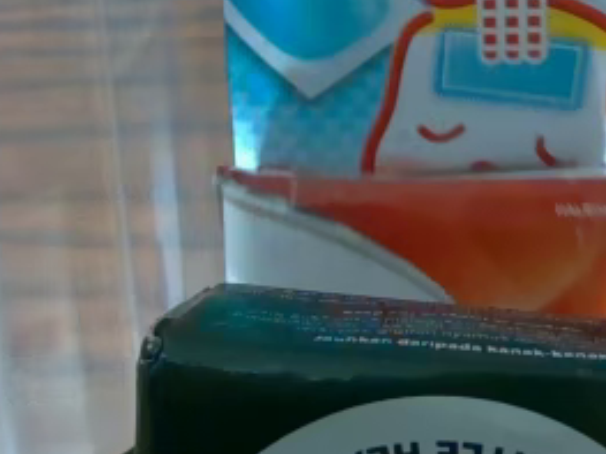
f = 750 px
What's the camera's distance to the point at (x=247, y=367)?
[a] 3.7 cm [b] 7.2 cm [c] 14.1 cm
b
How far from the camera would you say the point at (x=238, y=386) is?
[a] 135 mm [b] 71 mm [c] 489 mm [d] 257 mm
b
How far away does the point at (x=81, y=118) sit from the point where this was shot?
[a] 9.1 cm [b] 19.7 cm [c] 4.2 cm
b
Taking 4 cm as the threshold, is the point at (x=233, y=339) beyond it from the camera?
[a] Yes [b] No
a
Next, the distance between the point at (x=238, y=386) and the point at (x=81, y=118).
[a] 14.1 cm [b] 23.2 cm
a
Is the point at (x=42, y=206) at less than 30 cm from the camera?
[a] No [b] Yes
b
